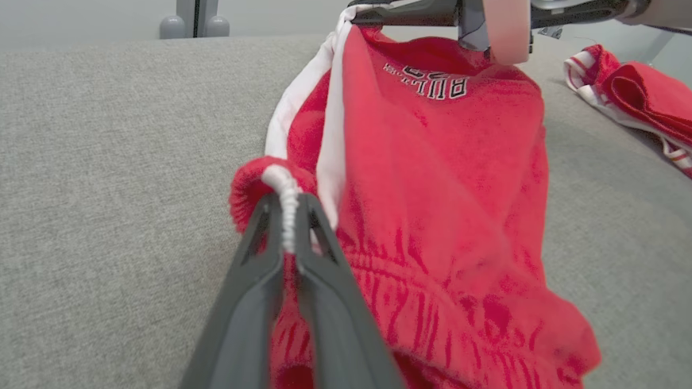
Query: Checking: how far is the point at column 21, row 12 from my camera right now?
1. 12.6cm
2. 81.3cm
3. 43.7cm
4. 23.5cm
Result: 3
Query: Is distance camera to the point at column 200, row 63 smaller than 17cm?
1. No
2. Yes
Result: 1
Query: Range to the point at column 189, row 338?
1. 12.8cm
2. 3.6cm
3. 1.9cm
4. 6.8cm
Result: 1
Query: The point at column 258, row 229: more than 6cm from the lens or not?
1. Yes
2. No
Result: 1
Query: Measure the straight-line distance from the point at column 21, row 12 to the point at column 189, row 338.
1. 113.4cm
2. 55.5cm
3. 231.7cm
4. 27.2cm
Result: 2
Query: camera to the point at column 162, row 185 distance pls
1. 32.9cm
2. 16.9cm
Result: 2
